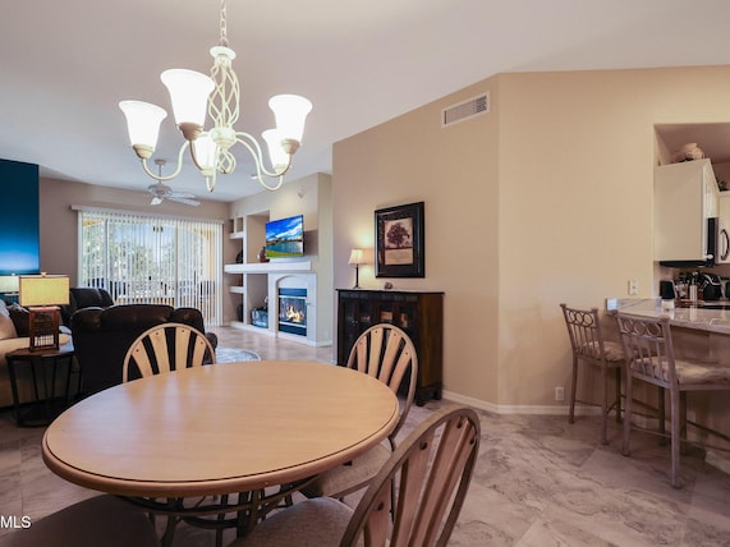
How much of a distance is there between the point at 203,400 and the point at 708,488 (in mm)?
2628

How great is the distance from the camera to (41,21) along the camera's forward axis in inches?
89.8

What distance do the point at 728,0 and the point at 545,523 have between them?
3.17 meters

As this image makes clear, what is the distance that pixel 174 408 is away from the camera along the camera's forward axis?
1.20m

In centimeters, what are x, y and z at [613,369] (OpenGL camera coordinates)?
(197, -77, -303)

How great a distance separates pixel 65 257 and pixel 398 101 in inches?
250

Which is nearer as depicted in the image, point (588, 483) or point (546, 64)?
point (588, 483)

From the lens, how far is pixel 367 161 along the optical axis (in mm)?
4240

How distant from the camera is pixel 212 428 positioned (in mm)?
1044

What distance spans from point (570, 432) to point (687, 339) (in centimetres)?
99

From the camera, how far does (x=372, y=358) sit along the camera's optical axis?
1866mm

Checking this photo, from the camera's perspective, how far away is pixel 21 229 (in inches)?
203

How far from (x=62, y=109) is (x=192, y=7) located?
2.38 meters

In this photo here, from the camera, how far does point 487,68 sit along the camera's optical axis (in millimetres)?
3036

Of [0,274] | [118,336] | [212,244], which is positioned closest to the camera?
[118,336]

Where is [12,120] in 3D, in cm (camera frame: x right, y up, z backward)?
(-379, 164, -377)

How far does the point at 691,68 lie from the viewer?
3027mm

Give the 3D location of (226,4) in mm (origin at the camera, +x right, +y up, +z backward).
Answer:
(-834, 1617, -2175)

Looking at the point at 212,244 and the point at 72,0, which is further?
the point at 212,244

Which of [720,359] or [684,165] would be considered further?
[684,165]

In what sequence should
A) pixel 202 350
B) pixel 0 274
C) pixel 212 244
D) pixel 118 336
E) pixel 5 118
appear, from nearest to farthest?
pixel 202 350 < pixel 118 336 < pixel 5 118 < pixel 0 274 < pixel 212 244

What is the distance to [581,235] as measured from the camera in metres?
3.09

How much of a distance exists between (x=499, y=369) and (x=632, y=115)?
7.57 feet
